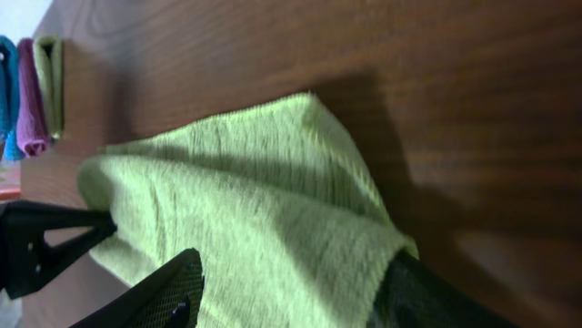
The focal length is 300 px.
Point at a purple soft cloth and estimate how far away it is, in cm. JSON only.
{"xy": [33, 139], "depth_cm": 40.8}
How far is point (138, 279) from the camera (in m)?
0.218
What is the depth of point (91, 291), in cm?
35.1
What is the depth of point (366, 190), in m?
0.105
